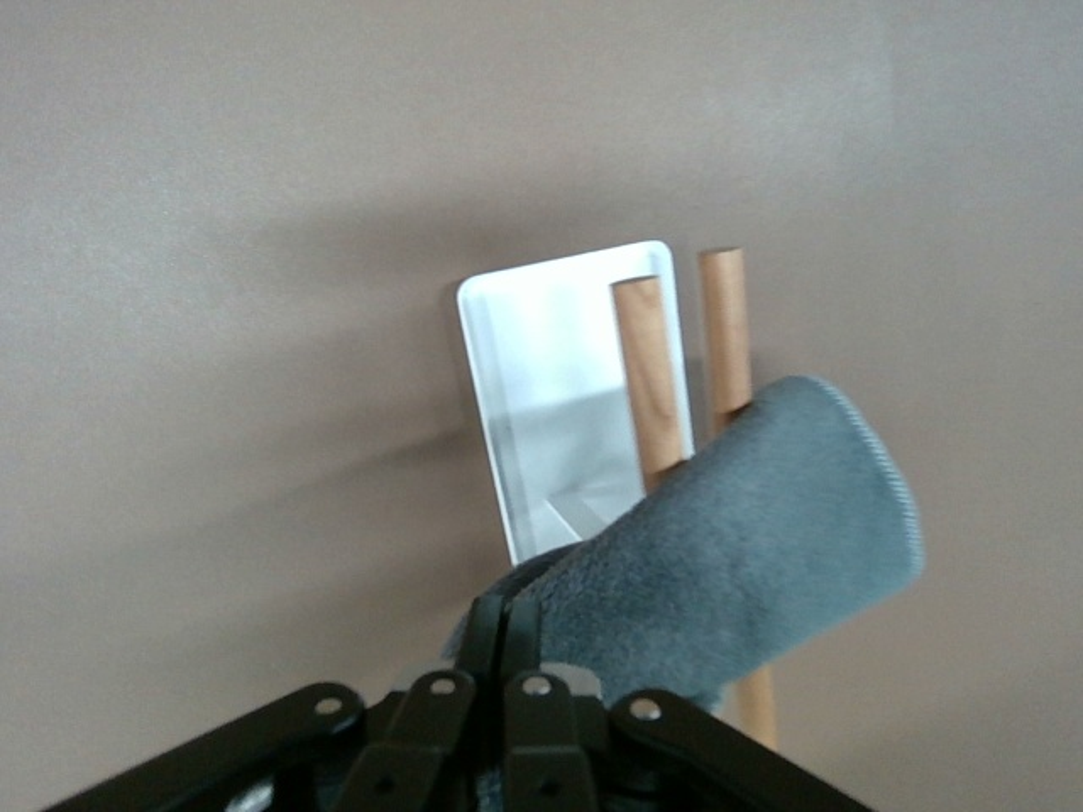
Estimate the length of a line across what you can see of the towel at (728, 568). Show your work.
Physical span ≈ 5.8 cm
Edge pixels: (661, 488), (794, 645)
Apparent span = √((794 - 661)² + (645 - 488)²) = 206 px
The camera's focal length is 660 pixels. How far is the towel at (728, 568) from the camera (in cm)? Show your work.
Depth = focal length × physical span / apparent span = 660 × 5.8 / 206 = 18.6 cm
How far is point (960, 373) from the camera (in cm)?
40.2
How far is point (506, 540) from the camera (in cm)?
34.2
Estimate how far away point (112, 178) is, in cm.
25.7
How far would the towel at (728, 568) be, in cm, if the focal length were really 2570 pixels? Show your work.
Depth = focal length × physical span / apparent span = 2570 × 5.8 / 206 = 72.4 cm
